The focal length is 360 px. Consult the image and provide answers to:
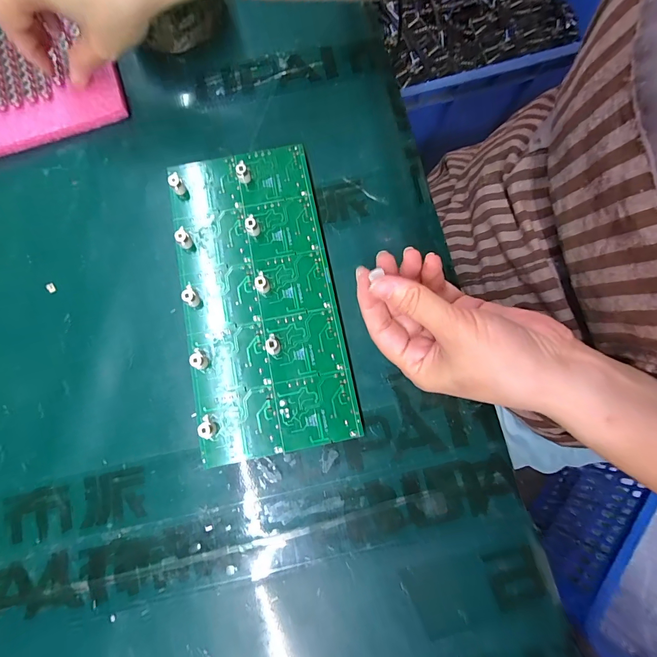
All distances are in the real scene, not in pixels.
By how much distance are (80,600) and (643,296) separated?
1.237 feet

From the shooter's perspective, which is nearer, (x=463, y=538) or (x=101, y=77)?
(x=463, y=538)

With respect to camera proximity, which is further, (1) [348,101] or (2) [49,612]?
(1) [348,101]

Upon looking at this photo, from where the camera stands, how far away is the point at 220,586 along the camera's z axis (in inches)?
9.05

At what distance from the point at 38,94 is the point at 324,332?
1.013 ft

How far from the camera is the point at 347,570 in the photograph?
9.08 inches

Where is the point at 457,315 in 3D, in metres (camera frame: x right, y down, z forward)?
(0.068, -0.007, 0.191)

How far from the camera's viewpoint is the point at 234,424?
0.794ft

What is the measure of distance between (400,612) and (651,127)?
295mm

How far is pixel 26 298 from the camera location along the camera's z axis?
0.274 meters

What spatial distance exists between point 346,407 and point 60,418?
0.200 metres

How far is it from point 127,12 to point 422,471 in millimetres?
359

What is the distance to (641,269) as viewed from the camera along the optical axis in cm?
18.9

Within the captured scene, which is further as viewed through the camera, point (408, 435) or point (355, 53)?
point (355, 53)

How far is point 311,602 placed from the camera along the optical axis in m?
0.227

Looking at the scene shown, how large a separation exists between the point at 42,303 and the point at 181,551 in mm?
206

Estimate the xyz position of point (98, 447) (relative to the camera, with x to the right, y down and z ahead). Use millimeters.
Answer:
(-158, 81, 247)

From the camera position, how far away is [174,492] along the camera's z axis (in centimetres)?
24.2

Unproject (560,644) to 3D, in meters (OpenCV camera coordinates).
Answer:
(0.145, 0.198, 0.225)

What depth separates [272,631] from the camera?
0.224 meters

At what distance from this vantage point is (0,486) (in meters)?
0.243
